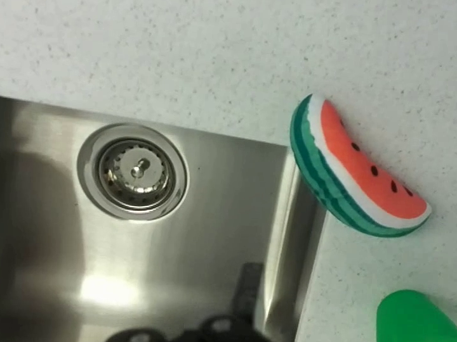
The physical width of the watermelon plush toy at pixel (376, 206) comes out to 2 in.
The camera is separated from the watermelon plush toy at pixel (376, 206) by 13 in.
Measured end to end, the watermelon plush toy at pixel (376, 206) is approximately 5 in.
